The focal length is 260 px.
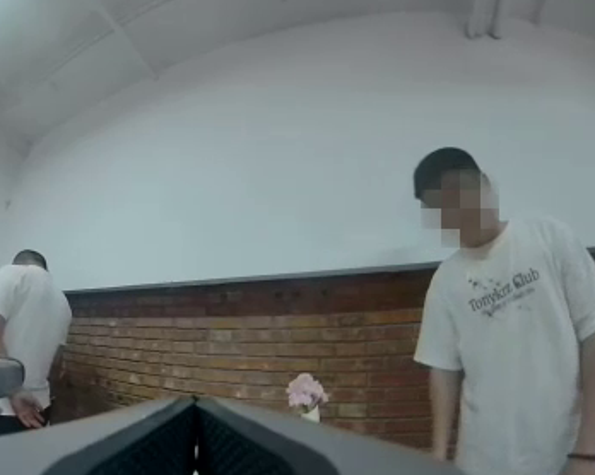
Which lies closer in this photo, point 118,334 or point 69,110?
point 118,334

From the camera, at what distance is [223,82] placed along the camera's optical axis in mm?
1468

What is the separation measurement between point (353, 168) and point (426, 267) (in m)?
0.480

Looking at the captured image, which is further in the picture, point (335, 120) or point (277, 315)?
point (335, 120)

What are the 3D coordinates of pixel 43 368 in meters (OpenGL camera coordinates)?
(-0.967, -0.512, -0.602)

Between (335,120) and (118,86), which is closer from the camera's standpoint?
(335,120)

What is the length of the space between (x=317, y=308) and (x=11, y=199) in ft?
9.517

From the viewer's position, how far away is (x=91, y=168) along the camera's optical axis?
1383mm

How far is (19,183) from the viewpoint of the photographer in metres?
1.557

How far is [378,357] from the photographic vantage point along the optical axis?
0.959 m

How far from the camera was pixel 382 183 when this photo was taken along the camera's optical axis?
1.081m

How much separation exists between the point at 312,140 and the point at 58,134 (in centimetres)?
233.7

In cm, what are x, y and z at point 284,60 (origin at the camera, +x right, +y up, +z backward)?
(-1.4, 106.5, -147.6)

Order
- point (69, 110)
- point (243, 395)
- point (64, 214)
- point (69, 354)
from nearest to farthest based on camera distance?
point (243, 395), point (69, 354), point (64, 214), point (69, 110)

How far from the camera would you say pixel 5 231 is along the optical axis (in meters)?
1.347

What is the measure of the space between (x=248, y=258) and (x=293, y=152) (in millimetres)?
526

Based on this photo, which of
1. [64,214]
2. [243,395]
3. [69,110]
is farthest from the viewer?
[69,110]

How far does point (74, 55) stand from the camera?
4.286ft

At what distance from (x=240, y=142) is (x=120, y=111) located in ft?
3.812

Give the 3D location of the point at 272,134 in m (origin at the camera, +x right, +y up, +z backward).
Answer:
(-0.100, 0.501, -1.246)

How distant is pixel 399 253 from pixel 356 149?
1.577ft

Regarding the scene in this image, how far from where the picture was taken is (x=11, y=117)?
1418 mm

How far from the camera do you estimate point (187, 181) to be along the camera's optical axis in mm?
1196
